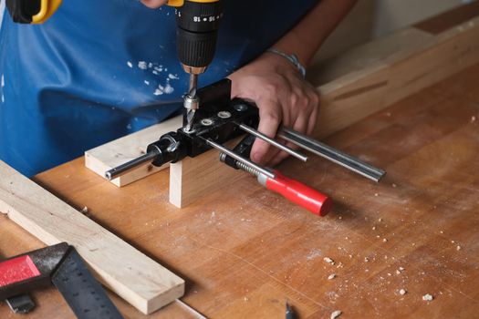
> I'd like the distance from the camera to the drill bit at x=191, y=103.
Somewhere near 1321 mm.
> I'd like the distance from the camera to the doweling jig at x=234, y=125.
Somewhere near 1381 mm.
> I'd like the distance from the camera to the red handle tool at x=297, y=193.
Somewhere near 1326 mm.
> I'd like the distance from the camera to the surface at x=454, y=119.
Somewhere near 1616 mm.
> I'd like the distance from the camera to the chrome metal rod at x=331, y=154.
Somewhere near 1366 mm.
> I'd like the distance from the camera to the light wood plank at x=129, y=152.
Somewhere near 1409 mm.
